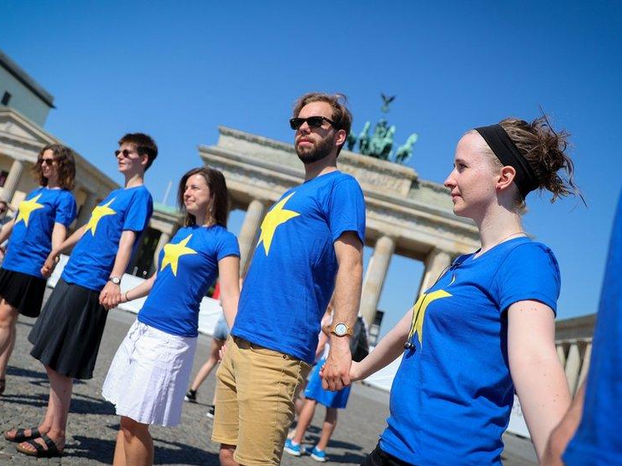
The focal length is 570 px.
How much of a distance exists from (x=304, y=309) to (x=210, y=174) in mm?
1523

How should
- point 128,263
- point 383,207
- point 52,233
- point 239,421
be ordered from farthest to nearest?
1. point 383,207
2. point 52,233
3. point 128,263
4. point 239,421

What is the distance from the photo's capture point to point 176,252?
355 centimetres

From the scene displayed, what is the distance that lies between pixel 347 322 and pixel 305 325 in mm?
251

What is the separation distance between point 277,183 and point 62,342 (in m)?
32.0

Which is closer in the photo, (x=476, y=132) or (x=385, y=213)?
(x=476, y=132)

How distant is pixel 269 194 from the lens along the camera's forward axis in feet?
117

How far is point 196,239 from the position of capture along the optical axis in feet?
11.7

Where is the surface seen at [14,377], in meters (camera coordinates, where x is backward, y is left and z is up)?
(-5.76, 3.02, -1.48)

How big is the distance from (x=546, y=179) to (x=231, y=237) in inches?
82.4

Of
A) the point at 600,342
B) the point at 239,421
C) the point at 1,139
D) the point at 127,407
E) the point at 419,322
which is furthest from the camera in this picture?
the point at 1,139

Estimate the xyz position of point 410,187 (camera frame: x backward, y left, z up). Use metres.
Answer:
(-36.22, -6.21, 2.85)

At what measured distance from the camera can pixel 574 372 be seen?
30120mm

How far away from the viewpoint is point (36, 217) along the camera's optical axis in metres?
5.06

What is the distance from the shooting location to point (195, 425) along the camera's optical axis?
6.05 meters

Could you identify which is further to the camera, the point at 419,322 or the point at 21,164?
the point at 21,164

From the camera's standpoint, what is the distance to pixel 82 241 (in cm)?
417

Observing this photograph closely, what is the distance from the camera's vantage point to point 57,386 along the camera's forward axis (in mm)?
3742

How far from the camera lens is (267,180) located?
35.5 m

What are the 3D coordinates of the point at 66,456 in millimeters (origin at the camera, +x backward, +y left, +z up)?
(-3806, 1644, -1504)

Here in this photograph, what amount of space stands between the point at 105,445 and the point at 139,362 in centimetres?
149

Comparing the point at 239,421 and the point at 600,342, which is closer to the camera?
the point at 600,342

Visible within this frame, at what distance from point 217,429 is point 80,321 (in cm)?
160
